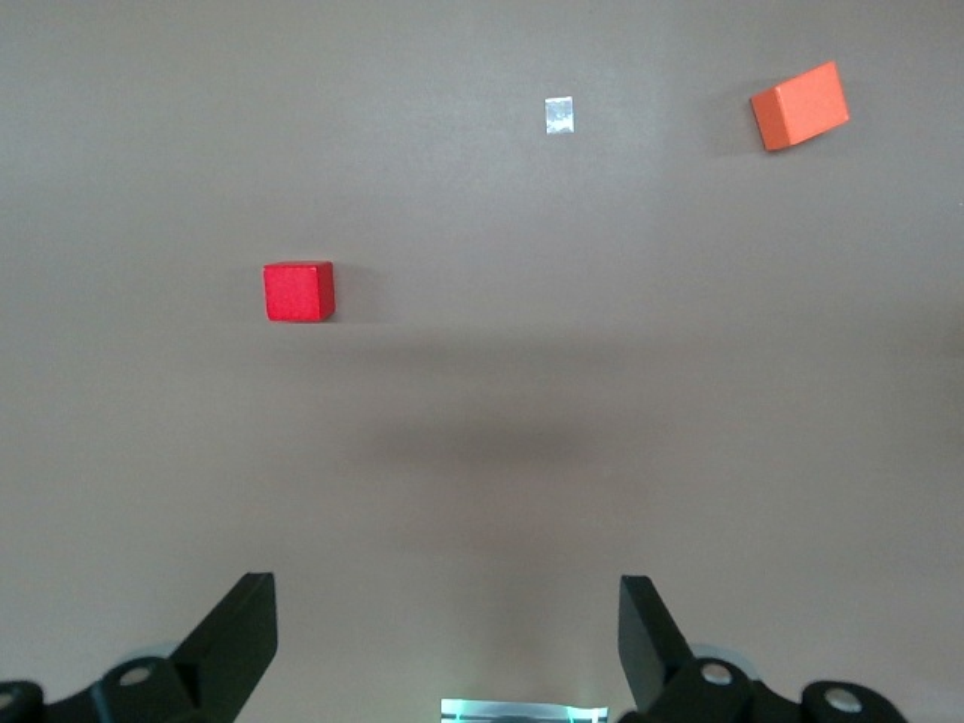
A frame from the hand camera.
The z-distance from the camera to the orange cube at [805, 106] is 47 cm.
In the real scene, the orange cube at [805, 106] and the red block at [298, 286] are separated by 45 cm, point to point.
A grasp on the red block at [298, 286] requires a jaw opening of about 6 cm.
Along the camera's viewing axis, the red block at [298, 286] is 51 cm out.
